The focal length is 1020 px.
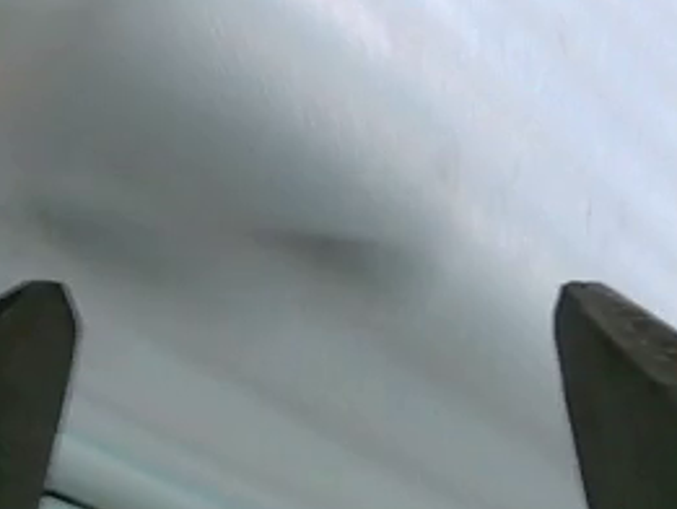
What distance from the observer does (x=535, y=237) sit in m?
0.186

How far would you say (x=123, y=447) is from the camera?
8.68 inches

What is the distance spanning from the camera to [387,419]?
0.213 m

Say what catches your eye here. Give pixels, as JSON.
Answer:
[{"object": "shell", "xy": [473, 71]}]

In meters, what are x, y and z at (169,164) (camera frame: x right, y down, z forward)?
(-0.025, -0.014, 0.152)

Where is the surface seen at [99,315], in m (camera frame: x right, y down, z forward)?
(-0.043, 0.011, 0.184)

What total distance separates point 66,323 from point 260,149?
3.9 centimetres

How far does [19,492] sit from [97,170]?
0.047 meters

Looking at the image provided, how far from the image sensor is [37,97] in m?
0.136

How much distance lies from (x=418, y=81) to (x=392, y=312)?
4.2cm

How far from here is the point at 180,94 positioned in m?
0.145

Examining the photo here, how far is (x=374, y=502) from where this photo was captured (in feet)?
0.793

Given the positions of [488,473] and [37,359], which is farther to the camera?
[488,473]

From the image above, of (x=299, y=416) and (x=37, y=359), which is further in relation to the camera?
(x=299, y=416)

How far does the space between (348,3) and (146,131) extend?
0.133 ft

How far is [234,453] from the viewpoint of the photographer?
22.3 centimetres

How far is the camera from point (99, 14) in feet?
0.439

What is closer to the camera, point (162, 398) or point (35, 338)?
point (35, 338)
